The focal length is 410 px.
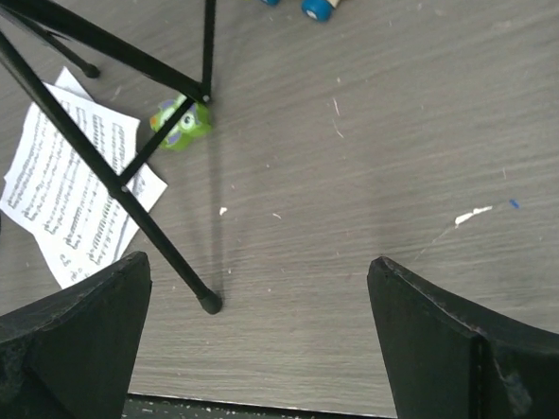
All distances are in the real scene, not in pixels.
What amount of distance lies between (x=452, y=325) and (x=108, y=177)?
28.2 cm

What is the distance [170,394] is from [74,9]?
1.805 ft

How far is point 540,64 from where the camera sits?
297mm

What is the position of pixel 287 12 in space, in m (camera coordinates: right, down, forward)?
(0.007, -0.196, 0.409)

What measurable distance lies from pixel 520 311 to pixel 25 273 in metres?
0.624

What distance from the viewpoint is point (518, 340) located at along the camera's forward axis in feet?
0.237

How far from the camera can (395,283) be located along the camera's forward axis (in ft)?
0.391

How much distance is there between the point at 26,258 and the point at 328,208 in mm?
482

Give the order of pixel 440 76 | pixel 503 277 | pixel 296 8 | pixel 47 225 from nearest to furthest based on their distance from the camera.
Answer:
pixel 503 277
pixel 440 76
pixel 296 8
pixel 47 225

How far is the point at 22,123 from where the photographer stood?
63.2cm

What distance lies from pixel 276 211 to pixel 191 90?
0.148m

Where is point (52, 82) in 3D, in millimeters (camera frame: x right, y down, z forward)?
(-340, -190, 601)

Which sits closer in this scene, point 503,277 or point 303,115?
point 503,277

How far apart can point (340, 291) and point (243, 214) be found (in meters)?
0.124

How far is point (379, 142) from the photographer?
0.349 m

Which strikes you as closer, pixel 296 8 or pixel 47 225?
pixel 296 8

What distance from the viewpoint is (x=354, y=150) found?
0.360 metres

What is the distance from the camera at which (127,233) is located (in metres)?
0.485

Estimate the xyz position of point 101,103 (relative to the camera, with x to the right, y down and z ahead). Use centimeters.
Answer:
(-23.8, -14.2, 54.1)

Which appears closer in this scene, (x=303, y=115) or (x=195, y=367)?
(x=303, y=115)

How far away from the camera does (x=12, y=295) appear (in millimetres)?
601

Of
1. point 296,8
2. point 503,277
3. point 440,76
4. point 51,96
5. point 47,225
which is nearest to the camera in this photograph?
point 51,96

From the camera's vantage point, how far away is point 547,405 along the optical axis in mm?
57
